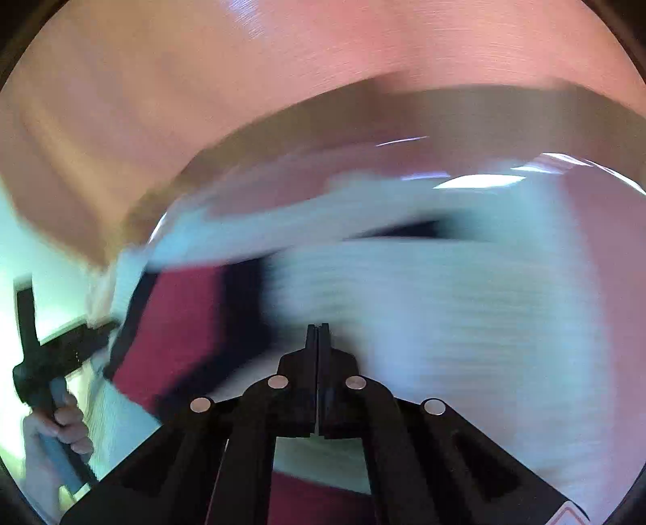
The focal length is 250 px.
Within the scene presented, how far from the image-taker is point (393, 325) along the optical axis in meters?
0.129

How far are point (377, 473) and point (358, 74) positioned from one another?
0.793 feet

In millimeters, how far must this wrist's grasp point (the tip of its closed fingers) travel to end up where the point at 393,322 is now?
40

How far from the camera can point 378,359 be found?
121 mm

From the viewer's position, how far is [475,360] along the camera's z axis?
0.100 metres

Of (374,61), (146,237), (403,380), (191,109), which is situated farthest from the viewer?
(146,237)

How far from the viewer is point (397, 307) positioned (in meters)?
0.133

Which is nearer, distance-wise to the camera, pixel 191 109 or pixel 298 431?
pixel 298 431

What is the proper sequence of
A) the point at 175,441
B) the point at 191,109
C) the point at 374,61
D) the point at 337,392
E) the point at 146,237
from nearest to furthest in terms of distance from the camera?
1. the point at 175,441
2. the point at 337,392
3. the point at 374,61
4. the point at 191,109
5. the point at 146,237

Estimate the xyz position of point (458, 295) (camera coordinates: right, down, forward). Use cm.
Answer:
(7.7, 1.6, 12.2)

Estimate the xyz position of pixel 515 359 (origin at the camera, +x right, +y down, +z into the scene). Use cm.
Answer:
(9.8, 4.6, 8.9)

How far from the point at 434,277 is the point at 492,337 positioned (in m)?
0.049

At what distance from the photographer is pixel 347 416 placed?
69mm

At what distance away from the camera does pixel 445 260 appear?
136 mm

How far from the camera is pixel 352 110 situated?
7.62 inches

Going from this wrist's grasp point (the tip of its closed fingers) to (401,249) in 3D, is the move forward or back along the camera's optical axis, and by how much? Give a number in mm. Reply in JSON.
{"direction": "forward", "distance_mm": 24}

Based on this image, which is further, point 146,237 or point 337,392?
point 146,237

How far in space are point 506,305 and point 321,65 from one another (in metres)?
0.217

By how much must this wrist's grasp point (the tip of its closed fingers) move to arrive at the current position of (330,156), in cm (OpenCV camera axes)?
(1.0, -15.1, 11.4)

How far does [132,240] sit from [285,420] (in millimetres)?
436

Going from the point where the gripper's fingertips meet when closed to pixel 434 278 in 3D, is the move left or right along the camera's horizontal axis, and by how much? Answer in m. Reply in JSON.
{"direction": "right", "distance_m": 0.065}

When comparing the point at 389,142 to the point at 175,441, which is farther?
the point at 389,142

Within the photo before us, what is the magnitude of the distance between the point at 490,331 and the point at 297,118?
0.229m

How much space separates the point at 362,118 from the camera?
7.87 inches

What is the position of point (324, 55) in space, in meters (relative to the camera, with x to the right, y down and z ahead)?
(0.003, -0.170, 0.147)

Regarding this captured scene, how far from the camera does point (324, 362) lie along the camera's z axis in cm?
9.5
